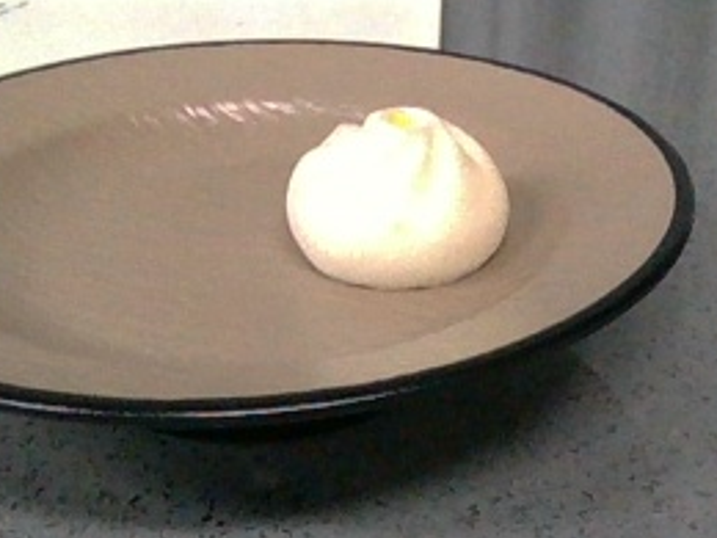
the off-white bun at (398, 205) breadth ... 5.6 cm
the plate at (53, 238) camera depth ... 29.9 cm
